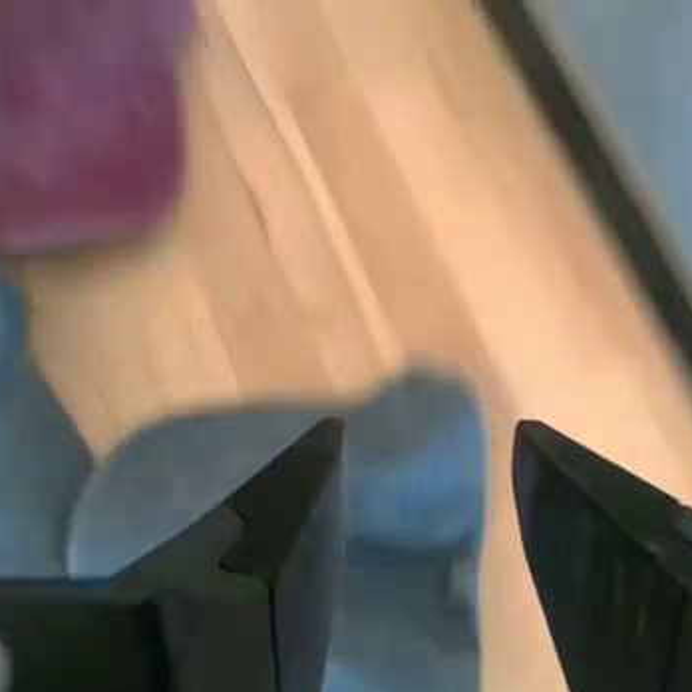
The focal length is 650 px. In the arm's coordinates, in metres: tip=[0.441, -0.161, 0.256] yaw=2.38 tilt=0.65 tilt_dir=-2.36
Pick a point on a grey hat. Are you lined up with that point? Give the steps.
Grey hat: at (384, 478)
Spot straight below the gripper: (371, 525)
Error right in the picture ≈ 0.007 m
Error up in the picture ≈ 0.023 m
Picture right, in the arm's axes = (cos(yaw), sin(yaw)) = (cos(2.38), sin(2.38)) = (-0.724, 0.690)
Picture up, in the arm's axes = (-sin(yaw), cos(yaw)) = (-0.690, -0.724)
Move = error right · picture right + error up · picture up = 0.007 · (-0.724, 0.690) + 0.023 · (-0.690, -0.724) = (-0.021, -0.012) m
Target = tip + move = (0.441, -0.161) + (-0.021, -0.012) = (0.420, -0.173) m
Length of the move = √((-0.021)² + (-0.012)²) = 0.024 m
Lined up (within 0.02 m)? 0.024 ≥ 0.02, so no
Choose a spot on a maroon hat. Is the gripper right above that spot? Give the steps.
Maroon hat: at (46, 110)
Spot straight below the gripper: (371, 525)
Error right in the picture ≈ -0.181 m
Error up in the picture ≈ 0.222 m
Picture right, in the arm's axes = (cos(yaw), sin(yaw)) = (cos(2.38), sin(2.38)) = (-0.724, 0.690)
Picture up, in the arm's axes = (-sin(yaw), cos(yaw)) = (-0.690, -0.724)
Move = error right · picture right + error up · picture up = -0.181 · (-0.724, 0.690) + 0.222 · (-0.690, -0.724) = (-0.022, -0.286) m
Target = tip + move = (0.441, -0.161) + (-0.022, -0.286) = (0.419, -0.447) m
Length of the move = √((-0.022)² + (-0.286)²) = 0.287 m
Lined up (within 0.02 m)? 0.287 ≥ 0.02, so no
